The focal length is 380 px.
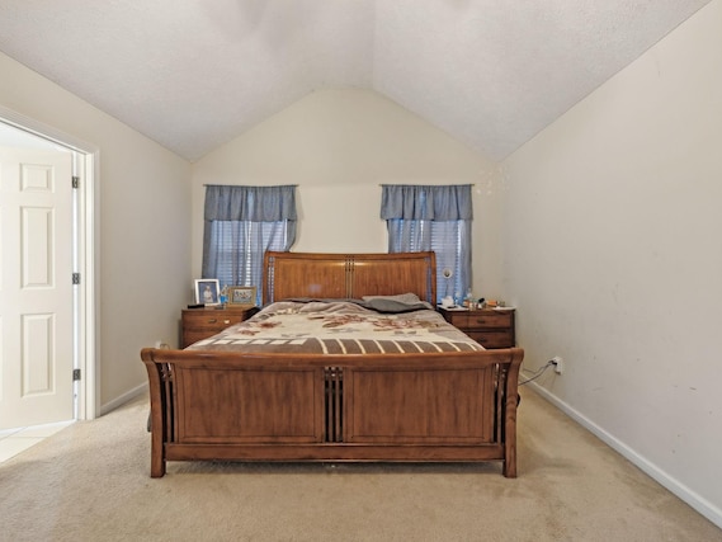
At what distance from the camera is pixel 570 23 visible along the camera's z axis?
2252 mm

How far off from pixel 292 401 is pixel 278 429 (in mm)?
170

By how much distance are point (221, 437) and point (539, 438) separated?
6.73 feet

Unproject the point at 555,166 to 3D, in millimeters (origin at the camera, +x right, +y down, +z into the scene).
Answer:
(1644, -882, 3178)

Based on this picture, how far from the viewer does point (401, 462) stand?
2136 millimetres

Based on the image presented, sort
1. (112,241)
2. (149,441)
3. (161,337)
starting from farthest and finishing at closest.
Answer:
1. (161,337)
2. (112,241)
3. (149,441)

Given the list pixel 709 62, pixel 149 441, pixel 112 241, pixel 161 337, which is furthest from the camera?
pixel 161 337

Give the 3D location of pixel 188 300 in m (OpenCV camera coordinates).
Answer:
(-2.02, 0.34, 4.40)

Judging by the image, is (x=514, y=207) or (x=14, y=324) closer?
(x=14, y=324)

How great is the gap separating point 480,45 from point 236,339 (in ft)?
8.98

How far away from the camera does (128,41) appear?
2521 mm

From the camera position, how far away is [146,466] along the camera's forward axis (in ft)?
7.19

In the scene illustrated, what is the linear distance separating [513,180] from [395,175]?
1322 millimetres

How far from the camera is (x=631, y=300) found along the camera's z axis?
2.27 m

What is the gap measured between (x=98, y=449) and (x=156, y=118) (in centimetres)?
270

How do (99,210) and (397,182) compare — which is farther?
(397,182)

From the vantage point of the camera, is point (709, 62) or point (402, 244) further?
point (402, 244)

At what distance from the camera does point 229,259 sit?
4.49 m

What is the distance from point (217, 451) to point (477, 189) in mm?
3790

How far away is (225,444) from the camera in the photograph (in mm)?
2050

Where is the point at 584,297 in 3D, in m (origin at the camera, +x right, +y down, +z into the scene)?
(1.64, 0.20, 2.75)

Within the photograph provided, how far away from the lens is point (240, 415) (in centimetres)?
205

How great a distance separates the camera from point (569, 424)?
278 centimetres
